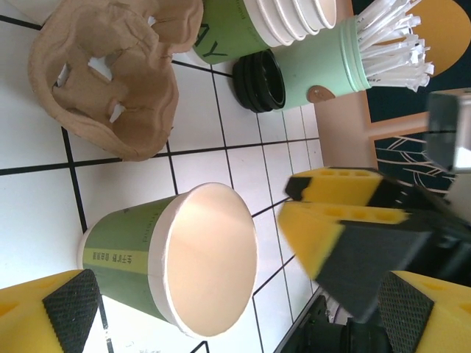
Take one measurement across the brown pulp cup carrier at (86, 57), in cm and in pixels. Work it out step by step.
True span ≈ 10.9 cm
Opposite edges: (33, 43), (176, 83)
Span in pixels = √((176 - 33)² + (83 - 43)²) = 148 px
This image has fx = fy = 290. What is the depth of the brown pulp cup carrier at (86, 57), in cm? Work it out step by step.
Distance from the camera = focal length · true span / span in pixels = 290 · 10.9 / 148 = 21.4 cm
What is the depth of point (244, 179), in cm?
40.8
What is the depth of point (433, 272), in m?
0.136
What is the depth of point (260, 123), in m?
0.464
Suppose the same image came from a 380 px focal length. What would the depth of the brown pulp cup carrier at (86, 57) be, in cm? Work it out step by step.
Distance from the camera = focal length · true span / span in pixels = 380 · 10.9 / 148 = 28.0 cm
